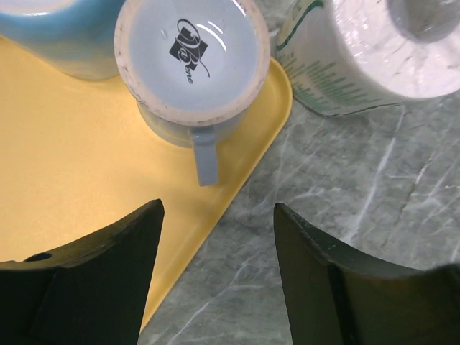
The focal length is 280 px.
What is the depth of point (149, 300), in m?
0.223
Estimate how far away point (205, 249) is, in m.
0.231
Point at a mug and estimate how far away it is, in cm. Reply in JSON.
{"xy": [192, 57], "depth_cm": 12.7}
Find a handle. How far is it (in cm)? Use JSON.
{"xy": [203, 136], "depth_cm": 14.5}
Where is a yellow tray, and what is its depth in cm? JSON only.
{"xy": [83, 161], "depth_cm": 20.7}
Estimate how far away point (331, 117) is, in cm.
23.5
